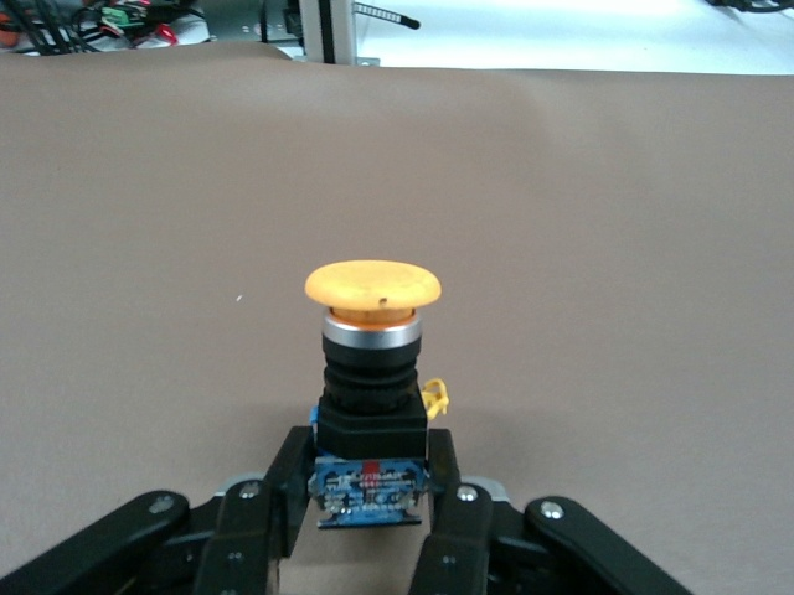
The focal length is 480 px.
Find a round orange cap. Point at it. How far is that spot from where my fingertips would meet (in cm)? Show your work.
Where the fingertips would meet: at (370, 484), depth ~ 16.4 cm
Round orange cap: at (371, 286), depth ~ 12.8 cm
Forward = object depth - fingertip depth = 12.8 - 16.4 = -3.6 cm
Right of the fingertips ~ 0.3 cm
Down from the fingertips ~ -6.6 cm
Distance = sqrt(forward**2 + right**2 + down**2) = sqrt((-3.6)**2 + 0.3**2 + (-6.6)**2) = 7.5 cm
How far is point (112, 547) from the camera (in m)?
0.10
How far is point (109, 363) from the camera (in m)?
0.21
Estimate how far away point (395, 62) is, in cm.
44.5
